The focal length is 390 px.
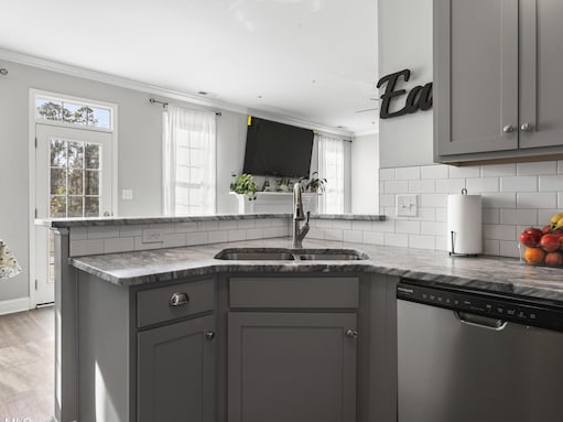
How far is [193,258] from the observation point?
1.74m

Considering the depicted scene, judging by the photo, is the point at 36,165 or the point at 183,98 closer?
the point at 36,165

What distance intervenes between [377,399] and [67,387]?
1325 mm

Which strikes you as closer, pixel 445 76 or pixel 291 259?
pixel 445 76

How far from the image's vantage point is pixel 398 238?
2.17 m

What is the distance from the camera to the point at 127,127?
493 centimetres

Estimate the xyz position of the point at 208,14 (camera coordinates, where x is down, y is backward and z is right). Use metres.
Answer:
(-1.63, -3.23, -0.60)

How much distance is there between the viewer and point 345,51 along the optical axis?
157 inches

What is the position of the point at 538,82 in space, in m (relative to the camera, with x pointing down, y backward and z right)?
(-0.47, -1.42, 0.94)

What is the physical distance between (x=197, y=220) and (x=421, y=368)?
1357 millimetres

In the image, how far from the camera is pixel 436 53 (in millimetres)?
1702

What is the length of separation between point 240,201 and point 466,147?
4.73 m

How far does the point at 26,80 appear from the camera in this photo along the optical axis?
412 cm

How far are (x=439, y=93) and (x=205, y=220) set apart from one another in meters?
1.37

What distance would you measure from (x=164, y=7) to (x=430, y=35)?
2.13 meters

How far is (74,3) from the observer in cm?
305

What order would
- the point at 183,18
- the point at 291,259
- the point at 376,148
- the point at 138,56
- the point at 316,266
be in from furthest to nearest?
the point at 376,148
the point at 138,56
the point at 183,18
the point at 291,259
the point at 316,266

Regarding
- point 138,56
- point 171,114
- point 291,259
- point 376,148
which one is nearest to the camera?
point 291,259

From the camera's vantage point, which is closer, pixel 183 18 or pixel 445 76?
pixel 445 76

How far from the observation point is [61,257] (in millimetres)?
1713

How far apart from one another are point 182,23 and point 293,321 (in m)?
2.90

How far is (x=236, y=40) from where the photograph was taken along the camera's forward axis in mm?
3739

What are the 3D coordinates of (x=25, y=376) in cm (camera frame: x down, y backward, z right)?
(109, -259, -169)
